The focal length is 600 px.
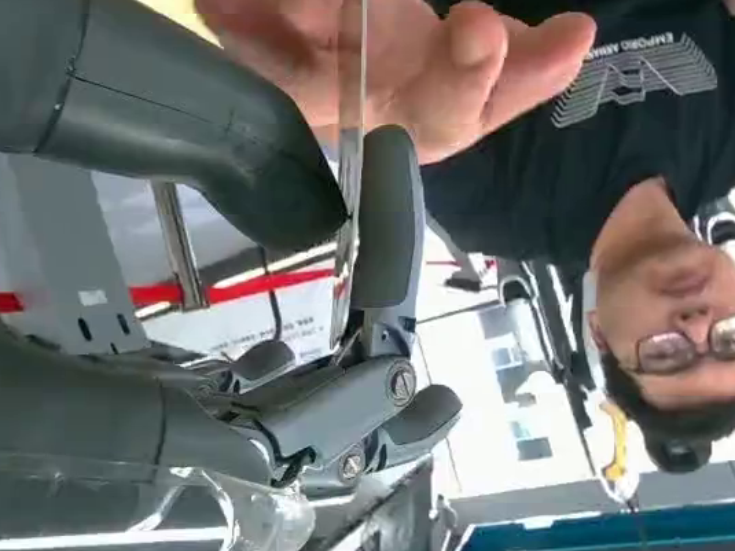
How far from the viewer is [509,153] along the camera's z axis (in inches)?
28.35

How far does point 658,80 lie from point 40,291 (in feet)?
3.487

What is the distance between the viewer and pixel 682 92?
717mm

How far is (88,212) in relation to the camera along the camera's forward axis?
4.087 ft

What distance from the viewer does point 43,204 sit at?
3.747 feet

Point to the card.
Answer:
(353, 92)

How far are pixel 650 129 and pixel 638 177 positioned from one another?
0.190 ft

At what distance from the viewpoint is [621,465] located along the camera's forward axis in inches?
69.27

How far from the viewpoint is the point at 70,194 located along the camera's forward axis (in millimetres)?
1219

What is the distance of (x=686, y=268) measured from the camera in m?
0.635

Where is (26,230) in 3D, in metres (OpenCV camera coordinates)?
(-0.648, -0.086, 1.093)

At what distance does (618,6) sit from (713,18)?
0.121m

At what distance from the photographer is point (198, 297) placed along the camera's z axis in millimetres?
1522

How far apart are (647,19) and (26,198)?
42.53 inches

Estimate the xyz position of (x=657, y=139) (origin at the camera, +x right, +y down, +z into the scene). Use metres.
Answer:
(0.343, -0.162, 0.714)
